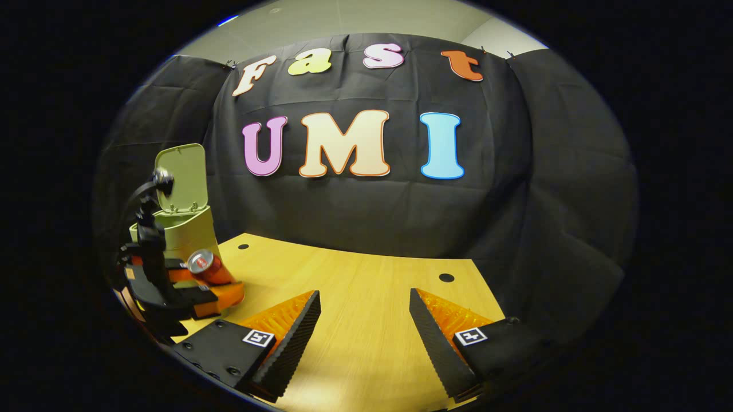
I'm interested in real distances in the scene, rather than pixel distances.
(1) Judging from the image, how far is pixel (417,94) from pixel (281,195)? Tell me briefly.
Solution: Roughly 73 cm in a straight line.
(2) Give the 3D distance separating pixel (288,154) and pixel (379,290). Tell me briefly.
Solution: About 67 cm, straight-line.
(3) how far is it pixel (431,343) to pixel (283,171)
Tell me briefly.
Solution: ~80 cm
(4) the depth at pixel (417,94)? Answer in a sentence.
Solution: It's 54 cm away.
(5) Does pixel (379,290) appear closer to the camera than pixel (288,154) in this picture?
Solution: yes
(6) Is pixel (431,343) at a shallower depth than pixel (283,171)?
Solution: yes
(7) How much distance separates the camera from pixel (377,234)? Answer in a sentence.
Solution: The depth is 73 cm.
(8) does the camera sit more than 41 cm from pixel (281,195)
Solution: yes
